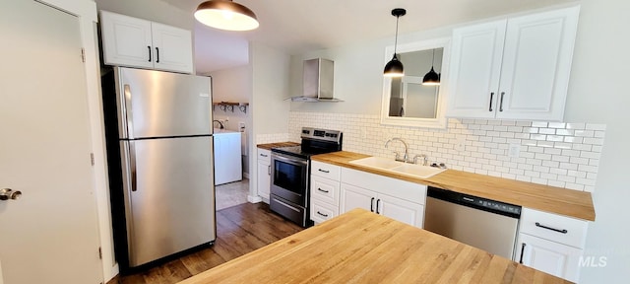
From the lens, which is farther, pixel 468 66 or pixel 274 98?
pixel 274 98

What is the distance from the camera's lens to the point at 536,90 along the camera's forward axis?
1.82 m

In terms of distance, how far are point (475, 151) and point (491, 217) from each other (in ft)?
2.65

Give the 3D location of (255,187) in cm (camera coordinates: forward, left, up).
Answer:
(391, 93, -71)

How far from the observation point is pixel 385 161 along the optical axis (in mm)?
2941

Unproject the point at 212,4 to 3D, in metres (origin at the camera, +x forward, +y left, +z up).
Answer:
(1.23, 0.50, 0.67)

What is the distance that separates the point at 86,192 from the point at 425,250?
2.30 m

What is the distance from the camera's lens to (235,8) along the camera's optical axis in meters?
1.24

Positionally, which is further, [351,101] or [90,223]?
[351,101]

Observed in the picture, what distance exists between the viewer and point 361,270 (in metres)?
0.87

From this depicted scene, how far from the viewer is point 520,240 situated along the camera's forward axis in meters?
1.69

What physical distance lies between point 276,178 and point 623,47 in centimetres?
340

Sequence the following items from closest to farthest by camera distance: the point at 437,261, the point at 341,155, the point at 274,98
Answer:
the point at 437,261 → the point at 341,155 → the point at 274,98

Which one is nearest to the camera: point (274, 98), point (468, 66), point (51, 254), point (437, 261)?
point (437, 261)

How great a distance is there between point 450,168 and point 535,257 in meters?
1.03

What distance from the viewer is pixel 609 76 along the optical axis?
1793mm

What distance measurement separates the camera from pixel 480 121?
7.65 ft

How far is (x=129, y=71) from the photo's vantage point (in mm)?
1951

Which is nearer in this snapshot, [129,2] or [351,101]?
[129,2]

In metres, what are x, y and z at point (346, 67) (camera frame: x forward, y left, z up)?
(3.36, -0.43, 1.00)

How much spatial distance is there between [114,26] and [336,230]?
227 cm

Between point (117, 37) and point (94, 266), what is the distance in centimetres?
179

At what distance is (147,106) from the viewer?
6.72 ft
